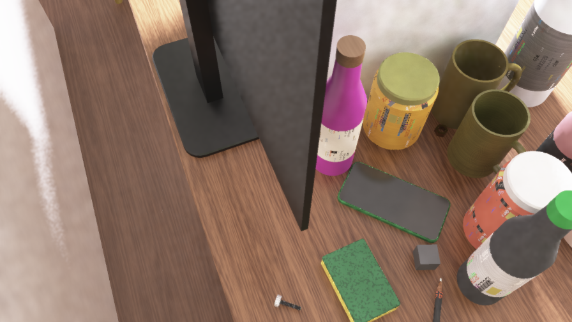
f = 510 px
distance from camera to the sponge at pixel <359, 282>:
61 cm.
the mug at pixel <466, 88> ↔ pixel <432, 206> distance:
16 cm.
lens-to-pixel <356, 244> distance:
63 cm.
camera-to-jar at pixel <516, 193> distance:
53 cm.
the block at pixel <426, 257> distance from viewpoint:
63 cm.
